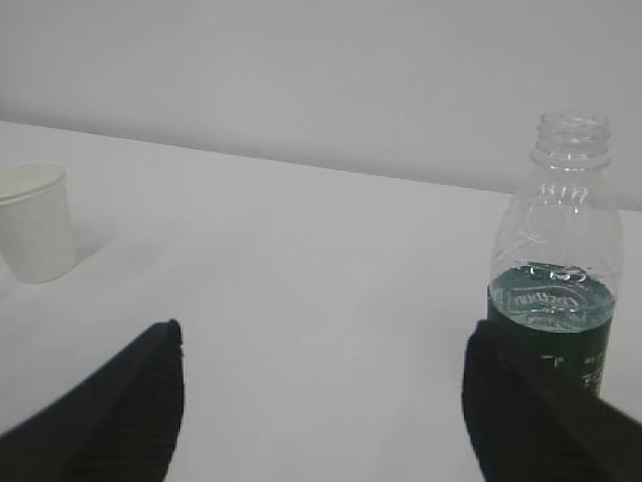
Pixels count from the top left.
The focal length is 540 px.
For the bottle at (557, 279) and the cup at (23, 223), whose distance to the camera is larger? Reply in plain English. Of the bottle at (557, 279) and the cup at (23, 223), the camera is farther from the cup.
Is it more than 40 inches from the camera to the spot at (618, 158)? no
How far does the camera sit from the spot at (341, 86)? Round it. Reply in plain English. The depth of the spot at (341, 86) is 22 inches.
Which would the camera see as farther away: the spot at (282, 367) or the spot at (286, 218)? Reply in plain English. Out of the spot at (282, 367) and the spot at (286, 218), the one further from the camera is the spot at (286, 218).
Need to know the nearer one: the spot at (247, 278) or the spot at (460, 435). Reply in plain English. Of the spot at (247, 278) and the spot at (460, 435), the camera is closer to the spot at (460, 435).
